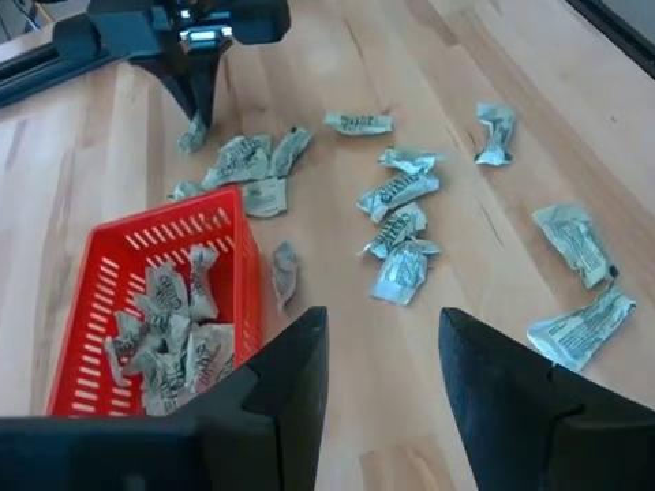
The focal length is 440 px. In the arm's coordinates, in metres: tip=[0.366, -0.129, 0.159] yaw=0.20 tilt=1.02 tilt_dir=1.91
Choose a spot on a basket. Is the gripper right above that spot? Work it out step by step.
Basket: pixel (124, 274)
Going straight down, the gripper lands at: (431, 460)
Error right in the picture ≈ -0.197 m
Error up in the picture ≈ 0.124 m
Picture right, in the arm's axes = (cos(yaw), sin(yaw)) = (cos(0.20), sin(0.20)) = (0.980, 0.199)
Picture up, in the arm's axes = (-sin(yaw), cos(yaw)) = (-0.199, 0.980)
Move = error right × picture right + error up × picture up = -0.197 × (0.980, 0.199) + 0.124 × (-0.199, 0.980) = (-0.218, 0.082) m
Goal = tip + move = (0.366, -0.129) + (-0.218, 0.082) = (0.148, -0.047) m
Length of the move = √((-0.218)² + 0.082²) = 0.233 m
Lined up (within 0.02 m)? 0.233 ≥ 0.02, so no
